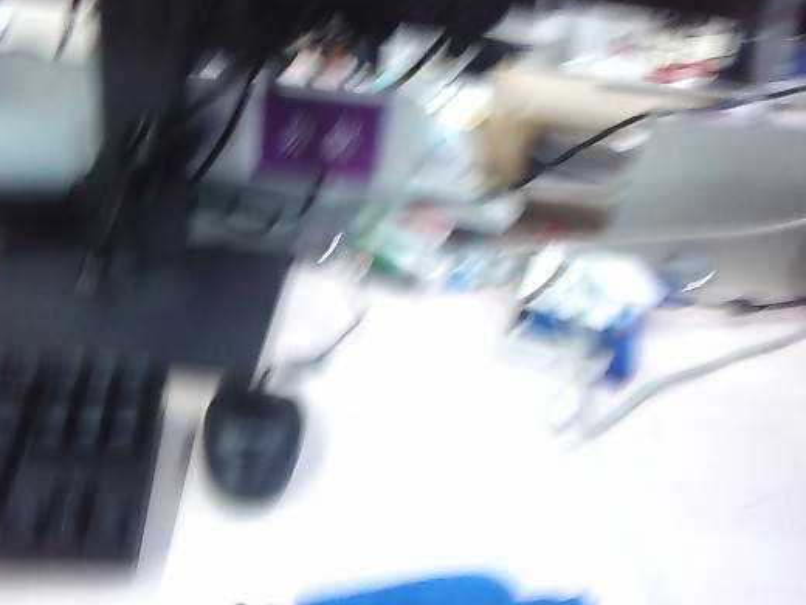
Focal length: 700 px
1. In the real world, how wide is the mouse? Roughly is fine.
around 58 mm
2. Depth of the mouse from the viewer? Roughly is fine.
around 419 mm
3. Depth estimate for the black keyboard, please. Roughly is fine.
around 372 mm
